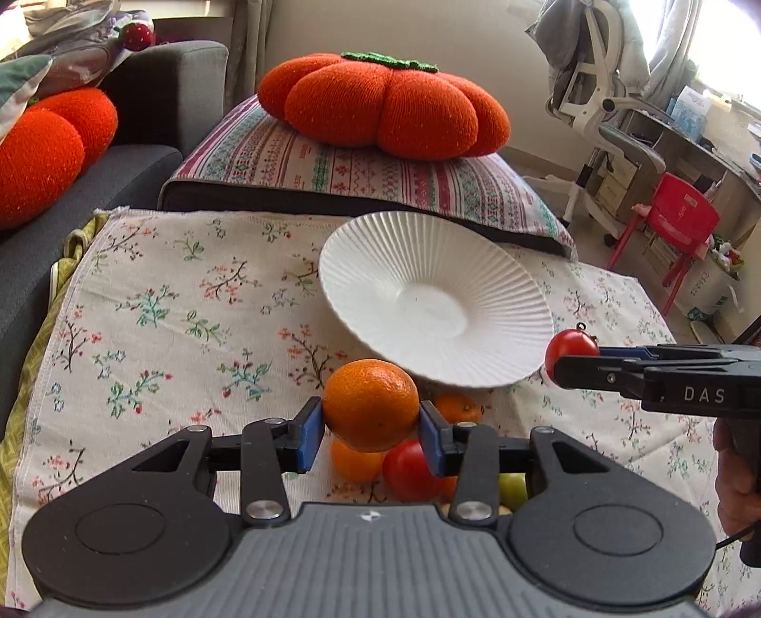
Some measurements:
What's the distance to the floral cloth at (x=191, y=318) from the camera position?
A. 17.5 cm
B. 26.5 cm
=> B
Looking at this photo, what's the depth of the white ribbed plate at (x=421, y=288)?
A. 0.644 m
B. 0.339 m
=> B
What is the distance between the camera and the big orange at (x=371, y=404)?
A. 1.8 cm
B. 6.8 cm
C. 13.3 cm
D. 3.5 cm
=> C
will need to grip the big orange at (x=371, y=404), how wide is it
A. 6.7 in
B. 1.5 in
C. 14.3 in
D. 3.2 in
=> B
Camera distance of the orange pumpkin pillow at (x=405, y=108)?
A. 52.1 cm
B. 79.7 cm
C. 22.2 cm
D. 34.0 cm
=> D
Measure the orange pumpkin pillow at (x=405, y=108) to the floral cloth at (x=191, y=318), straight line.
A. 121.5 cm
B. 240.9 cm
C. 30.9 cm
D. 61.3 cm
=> C
